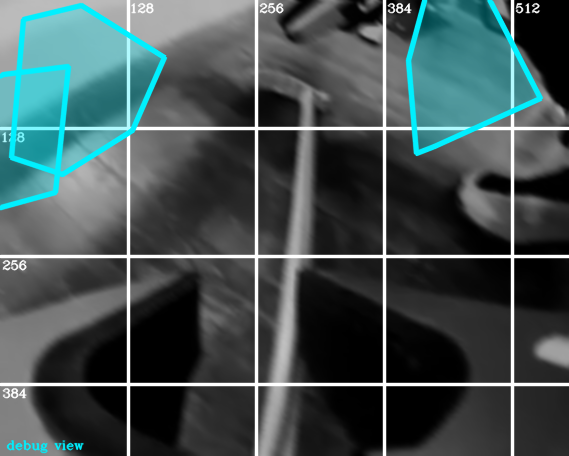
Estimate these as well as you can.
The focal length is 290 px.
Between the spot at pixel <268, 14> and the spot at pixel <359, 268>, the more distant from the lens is the spot at pixel <268, 14>.
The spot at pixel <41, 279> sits 206 millimeters from the camera.
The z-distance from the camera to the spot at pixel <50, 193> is 239 millimeters.
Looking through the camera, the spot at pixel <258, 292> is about 262 millimeters away.
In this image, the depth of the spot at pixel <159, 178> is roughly 286 millimeters.
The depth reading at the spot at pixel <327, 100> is 408 millimeters.
